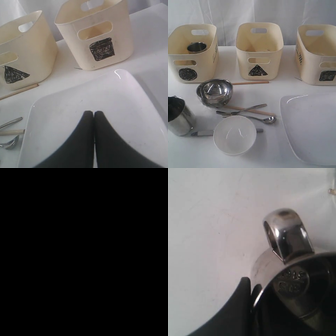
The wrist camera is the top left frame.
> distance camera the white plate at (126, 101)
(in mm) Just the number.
339
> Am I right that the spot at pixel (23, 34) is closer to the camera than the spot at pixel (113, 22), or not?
no
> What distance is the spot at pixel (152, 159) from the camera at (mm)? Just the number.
245
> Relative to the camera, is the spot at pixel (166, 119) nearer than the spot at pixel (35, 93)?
yes
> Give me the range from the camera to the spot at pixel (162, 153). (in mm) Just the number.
244
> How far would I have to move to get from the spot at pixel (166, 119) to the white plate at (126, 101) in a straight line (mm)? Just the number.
79
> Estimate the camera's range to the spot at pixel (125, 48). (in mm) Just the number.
419
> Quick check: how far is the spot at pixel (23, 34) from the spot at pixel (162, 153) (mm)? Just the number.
386
